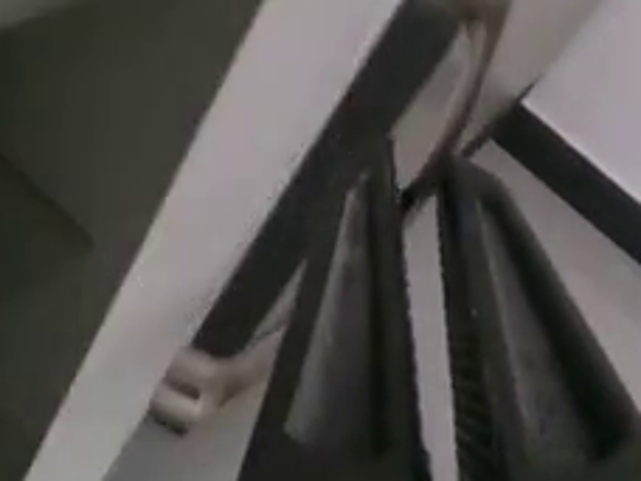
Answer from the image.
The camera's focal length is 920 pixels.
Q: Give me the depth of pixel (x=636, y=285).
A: About 118.9 centimeters.
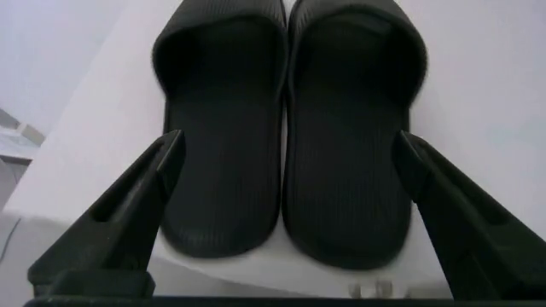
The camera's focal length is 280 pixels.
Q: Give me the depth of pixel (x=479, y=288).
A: About 7.4 centimeters.
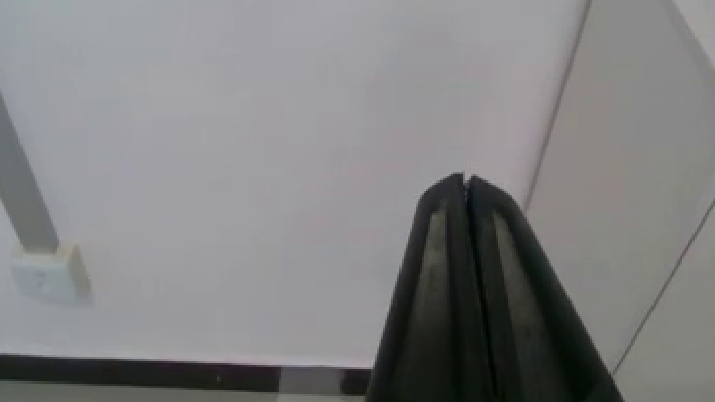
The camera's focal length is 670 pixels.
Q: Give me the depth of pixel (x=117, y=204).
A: About 71.2 centimeters.
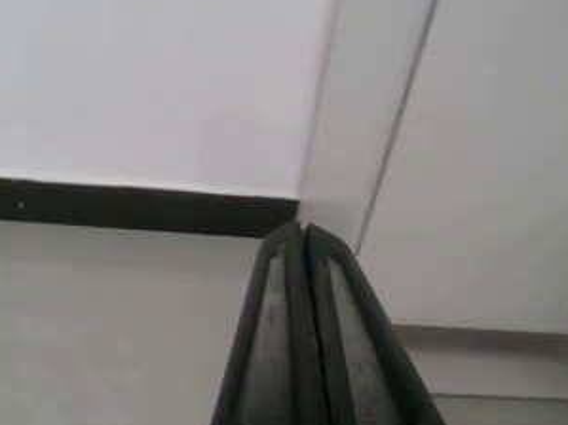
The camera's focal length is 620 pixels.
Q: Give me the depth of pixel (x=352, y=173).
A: About 53.6 centimeters.
